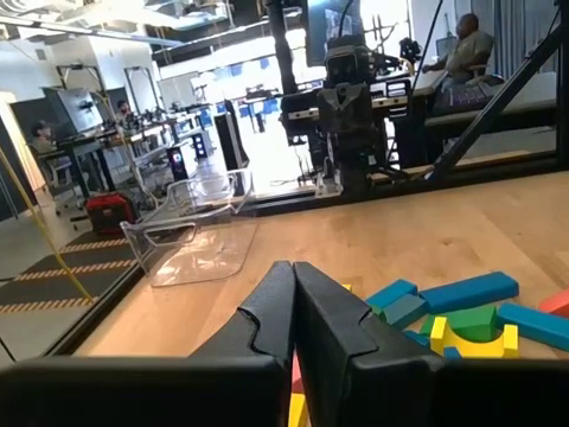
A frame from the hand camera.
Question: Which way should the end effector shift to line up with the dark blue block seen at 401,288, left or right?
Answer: right

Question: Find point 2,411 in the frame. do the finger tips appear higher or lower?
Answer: higher

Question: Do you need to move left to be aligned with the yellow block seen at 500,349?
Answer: no

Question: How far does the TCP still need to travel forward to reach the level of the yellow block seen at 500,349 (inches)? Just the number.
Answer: 6.5

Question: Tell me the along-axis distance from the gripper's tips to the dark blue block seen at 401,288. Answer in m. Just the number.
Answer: 0.263

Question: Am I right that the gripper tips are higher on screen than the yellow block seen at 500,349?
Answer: yes

